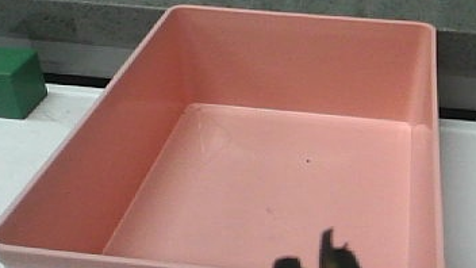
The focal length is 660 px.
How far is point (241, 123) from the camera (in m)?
0.617
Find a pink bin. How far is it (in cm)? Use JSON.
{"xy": [252, 131], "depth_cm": 60.7}
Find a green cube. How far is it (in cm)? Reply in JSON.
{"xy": [6, 85], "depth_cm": 60.7}
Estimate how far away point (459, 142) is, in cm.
60.5
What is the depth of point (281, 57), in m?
0.607
